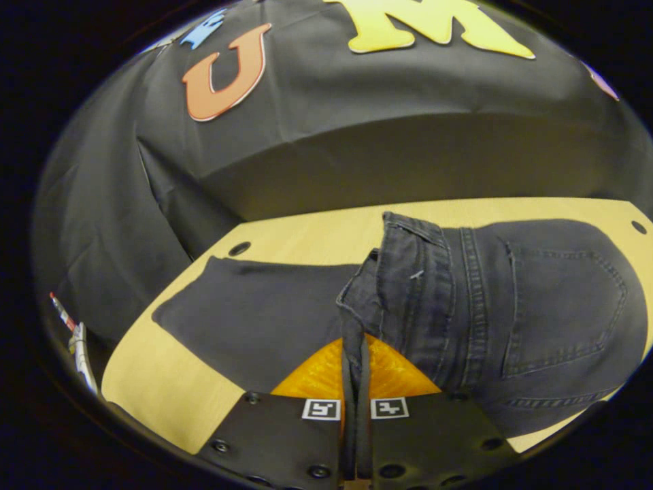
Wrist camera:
For this photo, is the point at (313, 156) or the point at (199, 239) closer to the camera?
point at (313, 156)
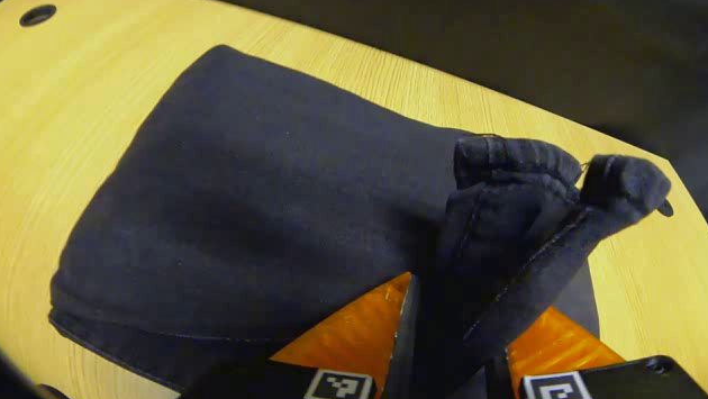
For this photo, is the point at (268, 326) or the jeans near (271, 223) closer to the camera?
point at (268, 326)
